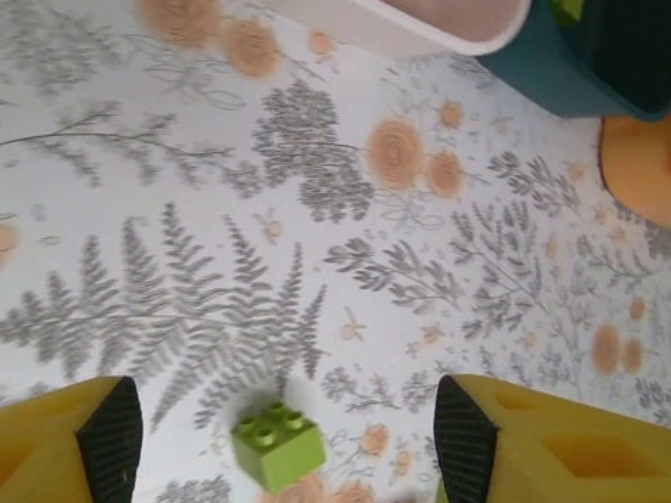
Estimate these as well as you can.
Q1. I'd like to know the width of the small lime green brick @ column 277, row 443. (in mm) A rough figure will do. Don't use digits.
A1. Forty millimetres

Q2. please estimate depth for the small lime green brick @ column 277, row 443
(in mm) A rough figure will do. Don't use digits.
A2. Two hundred forty-six millimetres

